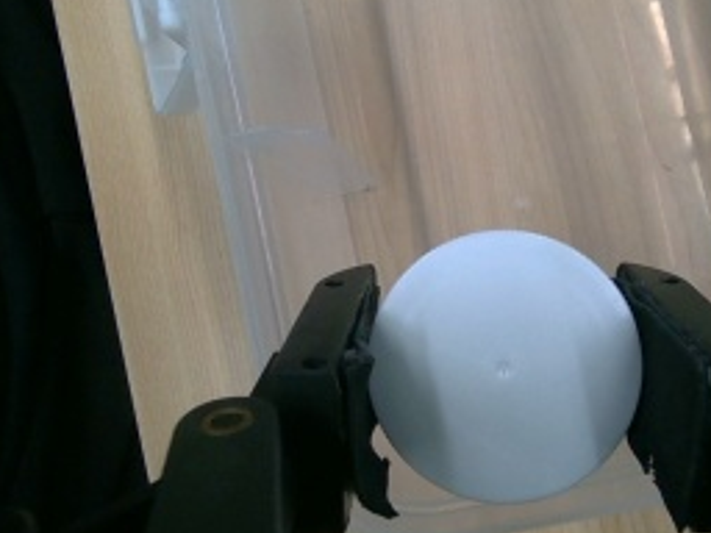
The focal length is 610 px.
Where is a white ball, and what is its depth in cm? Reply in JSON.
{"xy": [506, 378], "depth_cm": 7.4}
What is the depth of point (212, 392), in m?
0.239
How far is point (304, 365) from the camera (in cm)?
7.0
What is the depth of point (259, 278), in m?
0.238
